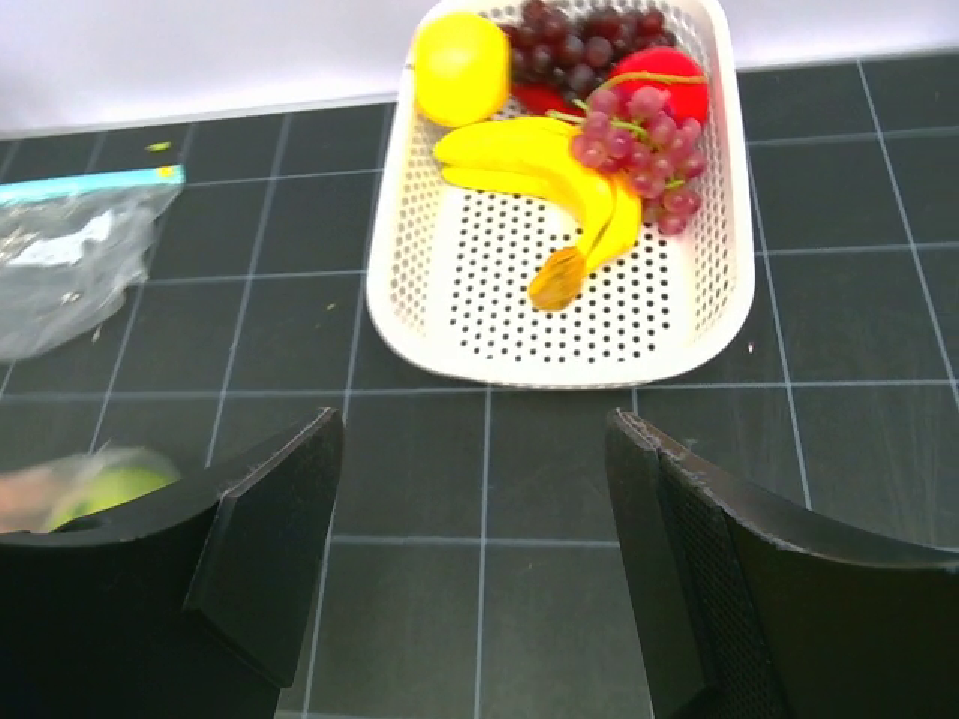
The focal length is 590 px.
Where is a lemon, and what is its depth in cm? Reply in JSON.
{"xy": [460, 51], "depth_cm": 41.1}
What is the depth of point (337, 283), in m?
0.490
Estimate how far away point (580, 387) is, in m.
0.340
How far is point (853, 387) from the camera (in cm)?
39.6
